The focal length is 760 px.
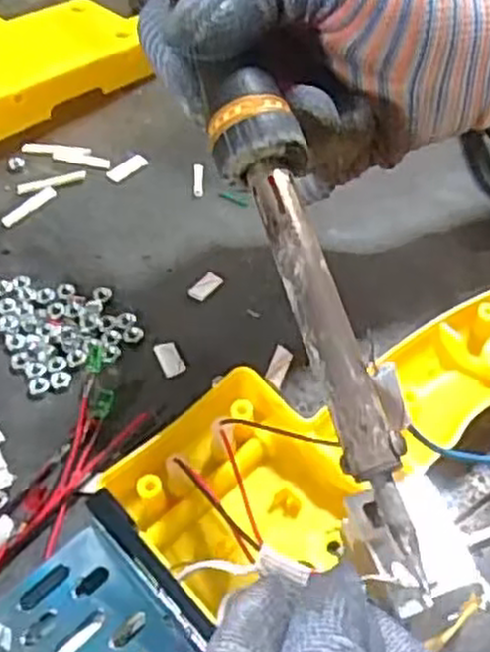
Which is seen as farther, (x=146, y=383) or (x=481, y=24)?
(x=146, y=383)

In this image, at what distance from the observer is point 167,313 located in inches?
11.77

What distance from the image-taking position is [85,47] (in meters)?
0.364

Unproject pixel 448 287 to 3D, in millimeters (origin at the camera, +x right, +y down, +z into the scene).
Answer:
(84, -16, 307)

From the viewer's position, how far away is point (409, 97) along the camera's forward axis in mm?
242

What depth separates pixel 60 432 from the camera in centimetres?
26.7

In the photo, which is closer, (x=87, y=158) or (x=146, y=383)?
(x=146, y=383)

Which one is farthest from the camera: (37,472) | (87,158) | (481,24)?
(87,158)

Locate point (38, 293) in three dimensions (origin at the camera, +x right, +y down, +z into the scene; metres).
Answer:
(-0.080, -0.013, 0.301)

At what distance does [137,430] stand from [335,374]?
0.336ft

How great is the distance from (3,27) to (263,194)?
0.847ft

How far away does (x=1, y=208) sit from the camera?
1.086 ft

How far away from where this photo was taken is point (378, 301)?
0.303 meters

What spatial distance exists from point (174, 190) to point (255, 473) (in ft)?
0.470

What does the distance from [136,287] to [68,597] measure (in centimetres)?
13.2

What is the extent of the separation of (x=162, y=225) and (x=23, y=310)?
0.069 metres

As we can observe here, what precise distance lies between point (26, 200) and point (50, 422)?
0.112 meters

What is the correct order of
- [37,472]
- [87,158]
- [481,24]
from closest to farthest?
[481,24]
[37,472]
[87,158]

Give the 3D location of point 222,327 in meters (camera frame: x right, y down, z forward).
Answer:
(-0.008, 0.000, 0.295)

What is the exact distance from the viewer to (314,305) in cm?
18.8

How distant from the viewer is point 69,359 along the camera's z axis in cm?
28.3

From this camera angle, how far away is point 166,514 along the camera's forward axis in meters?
0.242
